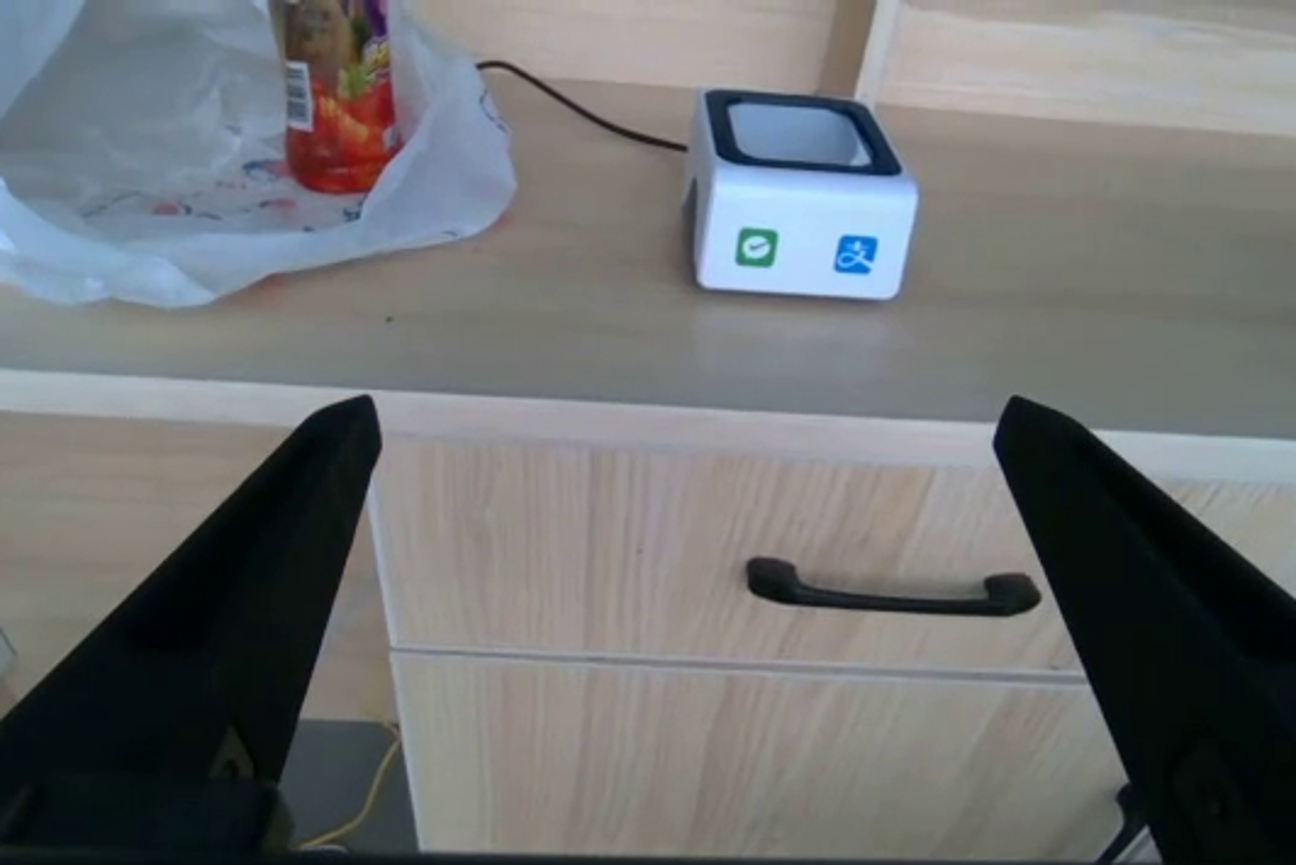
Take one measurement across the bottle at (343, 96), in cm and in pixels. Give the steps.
Physical size ≈ 5.3 cm
Edges: (289, 98), (392, 95)
Size in pixels = √((392 - 289)² + (98 - 95)²) = 103 px
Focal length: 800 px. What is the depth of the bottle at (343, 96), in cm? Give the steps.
Depth = focal length · physical size / size in pixels = 800 · 5.3 / 103 = 41.2 cm
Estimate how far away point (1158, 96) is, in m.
0.718
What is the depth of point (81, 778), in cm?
6.5
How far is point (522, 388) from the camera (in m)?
0.307
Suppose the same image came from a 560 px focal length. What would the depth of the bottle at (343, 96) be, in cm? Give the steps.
Depth = focal length · physical size / size in pixels = 560 · 5.3 / 103 = 28.8 cm
